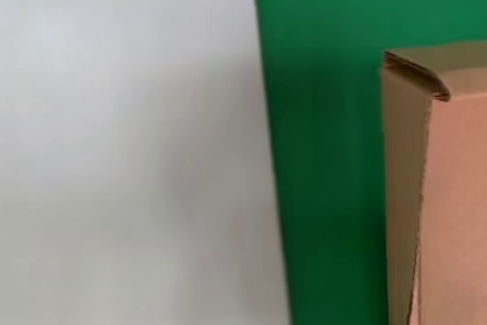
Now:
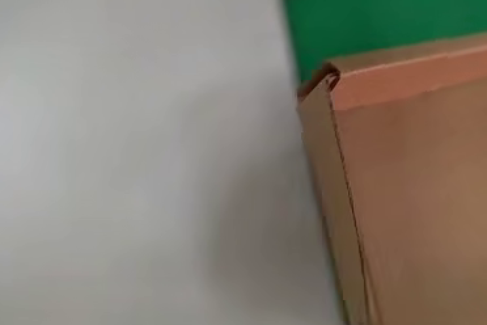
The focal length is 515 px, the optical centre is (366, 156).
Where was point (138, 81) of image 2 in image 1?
out of view
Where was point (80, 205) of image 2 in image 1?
out of view
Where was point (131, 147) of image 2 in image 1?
out of view
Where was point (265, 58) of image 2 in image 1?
out of view
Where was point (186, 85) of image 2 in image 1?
out of view
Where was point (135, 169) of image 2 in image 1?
out of view
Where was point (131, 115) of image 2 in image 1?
out of view
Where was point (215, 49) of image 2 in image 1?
out of view
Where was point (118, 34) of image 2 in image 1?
out of view
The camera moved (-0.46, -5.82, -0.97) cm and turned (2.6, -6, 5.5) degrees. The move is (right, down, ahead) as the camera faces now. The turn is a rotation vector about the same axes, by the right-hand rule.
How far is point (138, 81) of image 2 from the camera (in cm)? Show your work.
Match in image 1: out of view, so can't triangulate
Depth ≈ 23.7 cm
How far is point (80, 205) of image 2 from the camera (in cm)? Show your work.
Match in image 1: out of view, so can't triangulate
Depth ≈ 22.9 cm
